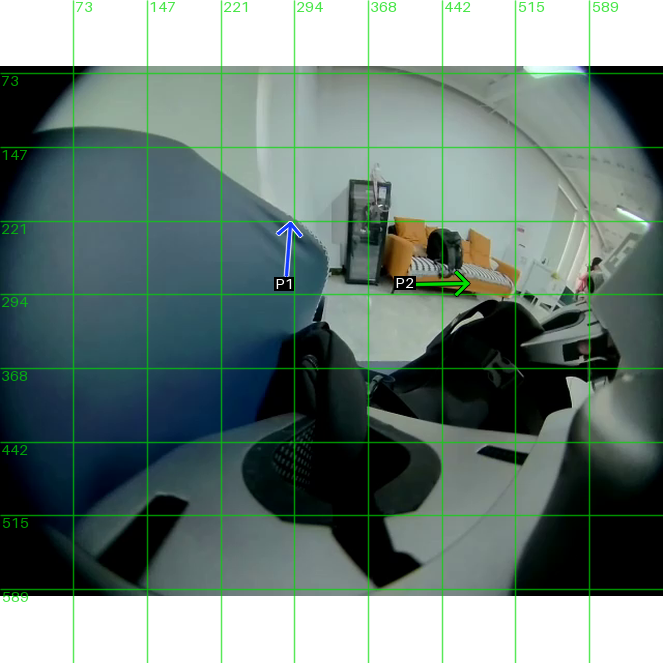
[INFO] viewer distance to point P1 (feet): 0.6
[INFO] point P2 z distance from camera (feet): 4.2
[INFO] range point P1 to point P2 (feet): 6.0
